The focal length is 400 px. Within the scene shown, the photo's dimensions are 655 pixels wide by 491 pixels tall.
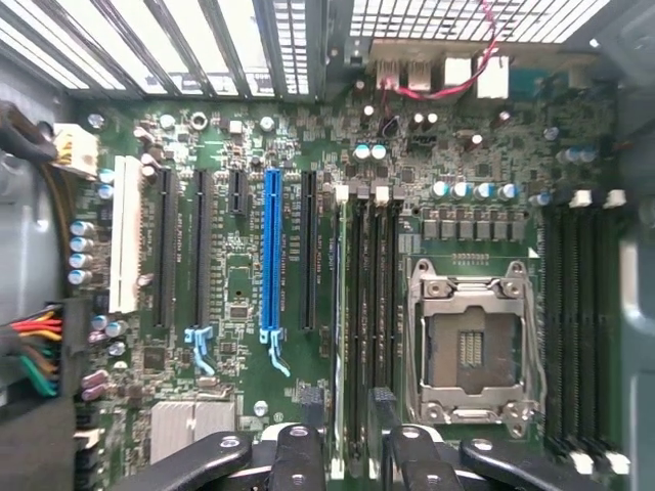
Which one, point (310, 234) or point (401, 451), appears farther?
point (310, 234)

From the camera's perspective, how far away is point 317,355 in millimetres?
232

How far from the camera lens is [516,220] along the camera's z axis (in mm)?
238

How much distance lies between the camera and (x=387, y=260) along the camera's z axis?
0.23 metres

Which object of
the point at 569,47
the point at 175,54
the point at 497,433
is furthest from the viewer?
the point at 497,433

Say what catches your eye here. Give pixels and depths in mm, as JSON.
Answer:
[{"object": "CPU socket", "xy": [466, 349], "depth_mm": 232}]

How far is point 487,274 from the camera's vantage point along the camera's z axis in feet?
0.78

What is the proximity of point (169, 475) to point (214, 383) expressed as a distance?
15.1cm

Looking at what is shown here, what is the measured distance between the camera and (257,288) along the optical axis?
233mm

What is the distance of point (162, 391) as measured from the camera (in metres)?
0.23

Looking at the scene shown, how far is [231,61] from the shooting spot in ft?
0.64

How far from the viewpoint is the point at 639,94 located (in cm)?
22.7

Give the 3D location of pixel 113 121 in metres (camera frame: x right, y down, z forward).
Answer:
(-0.125, -0.076, 0.235)

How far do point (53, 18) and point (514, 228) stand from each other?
9.59 inches

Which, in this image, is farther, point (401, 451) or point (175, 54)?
point (175, 54)

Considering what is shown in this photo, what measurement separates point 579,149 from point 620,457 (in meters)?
0.18

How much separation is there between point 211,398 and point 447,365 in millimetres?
136

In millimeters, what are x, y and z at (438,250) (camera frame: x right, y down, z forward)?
(66, 0, 237)
